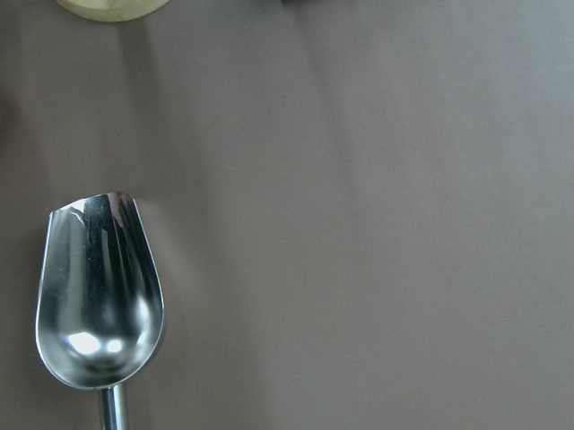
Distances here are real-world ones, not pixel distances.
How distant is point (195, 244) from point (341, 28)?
Straight line: 0.213 m.
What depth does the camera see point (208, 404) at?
0.332 m, roughly.
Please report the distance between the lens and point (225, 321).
0.334 m, roughly.
